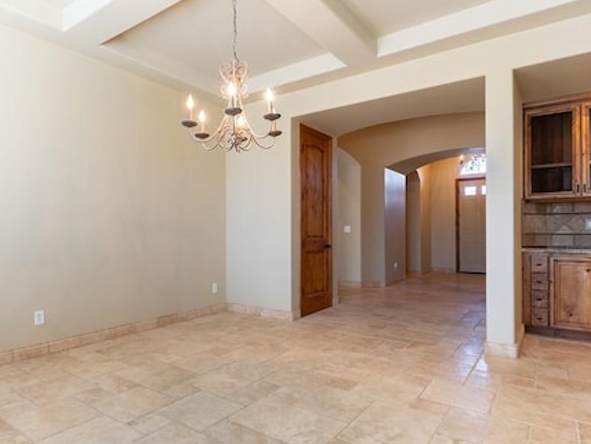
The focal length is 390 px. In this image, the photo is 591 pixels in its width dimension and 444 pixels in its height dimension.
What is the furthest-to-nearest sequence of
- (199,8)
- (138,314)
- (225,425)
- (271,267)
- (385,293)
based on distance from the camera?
(385,293) → (271,267) → (138,314) → (199,8) → (225,425)

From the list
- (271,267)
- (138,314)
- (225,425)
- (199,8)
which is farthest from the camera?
(271,267)

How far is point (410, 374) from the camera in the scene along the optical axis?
10.5 ft

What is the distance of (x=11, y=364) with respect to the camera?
10.0 feet

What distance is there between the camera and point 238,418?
2.32m

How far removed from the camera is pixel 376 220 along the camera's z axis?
7.90 metres

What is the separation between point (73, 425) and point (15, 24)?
10.6 ft

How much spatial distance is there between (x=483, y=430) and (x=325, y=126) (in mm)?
4146

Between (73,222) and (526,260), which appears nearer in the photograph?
(73,222)

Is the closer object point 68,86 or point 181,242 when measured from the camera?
point 68,86

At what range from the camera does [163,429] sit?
2141 mm

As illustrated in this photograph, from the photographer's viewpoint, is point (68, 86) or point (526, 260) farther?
point (526, 260)

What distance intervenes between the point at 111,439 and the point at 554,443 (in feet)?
7.83

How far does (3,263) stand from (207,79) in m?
3.03

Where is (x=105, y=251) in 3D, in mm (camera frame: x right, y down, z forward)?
(-1996, 304, 3886)

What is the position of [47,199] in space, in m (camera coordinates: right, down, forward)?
(-2.31, -0.21, 3.40)

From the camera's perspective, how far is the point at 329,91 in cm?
472

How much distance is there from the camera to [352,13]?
3507 mm

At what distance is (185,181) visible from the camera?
4.83 meters

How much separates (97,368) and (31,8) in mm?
3012

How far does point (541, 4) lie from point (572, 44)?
1.43 feet

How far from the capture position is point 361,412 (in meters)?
2.46

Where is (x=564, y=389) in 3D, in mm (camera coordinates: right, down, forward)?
(1889, 1197, 2979)
